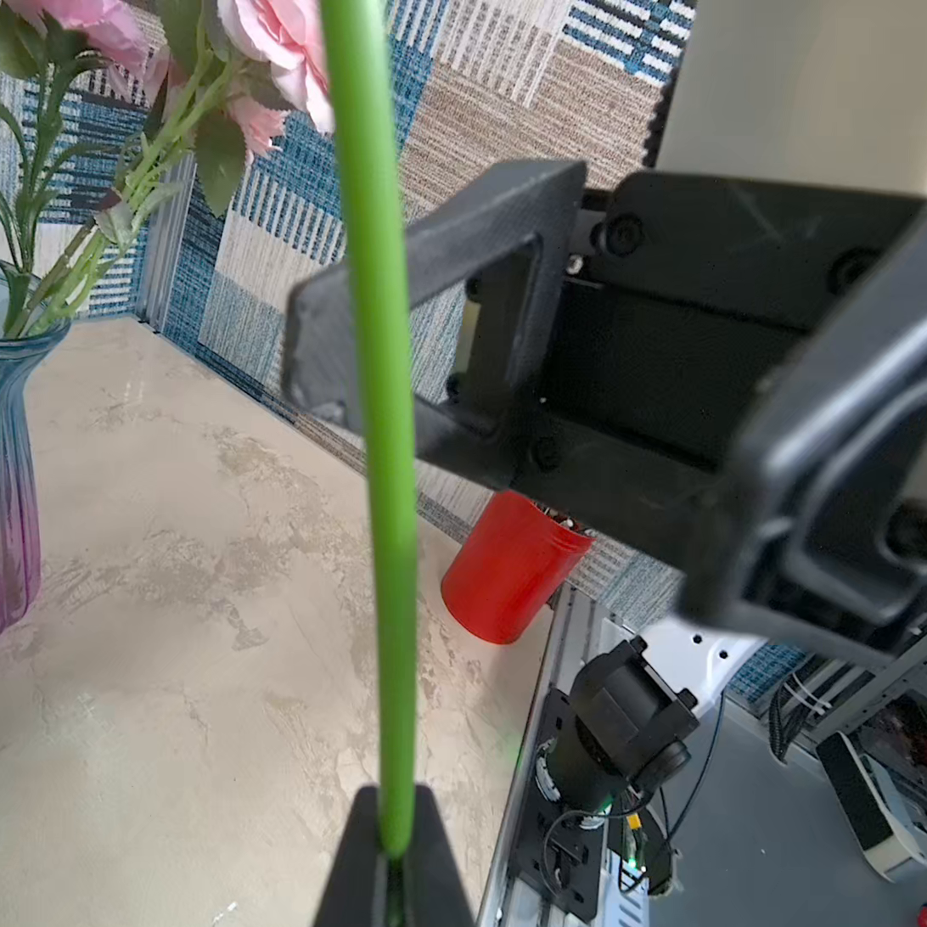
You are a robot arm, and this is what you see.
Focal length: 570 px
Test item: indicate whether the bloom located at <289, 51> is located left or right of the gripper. left
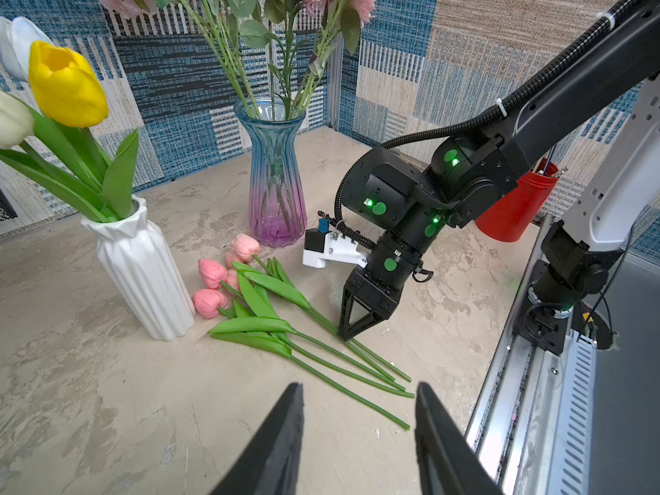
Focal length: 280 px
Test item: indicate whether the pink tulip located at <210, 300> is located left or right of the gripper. left
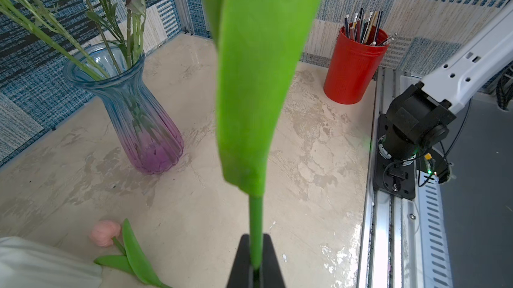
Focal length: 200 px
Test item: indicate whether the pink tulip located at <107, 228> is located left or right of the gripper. left
